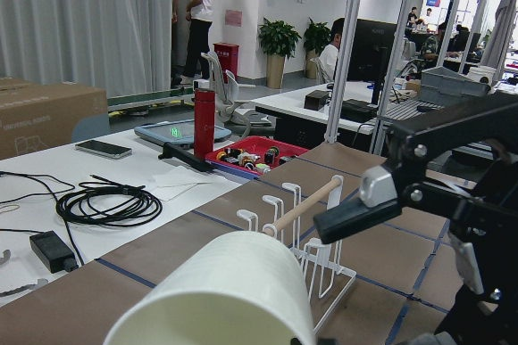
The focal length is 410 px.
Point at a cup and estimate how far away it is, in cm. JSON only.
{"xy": [207, 338], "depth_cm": 20.9}
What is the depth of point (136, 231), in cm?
92.7
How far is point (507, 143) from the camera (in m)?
0.177
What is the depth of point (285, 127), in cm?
221.1
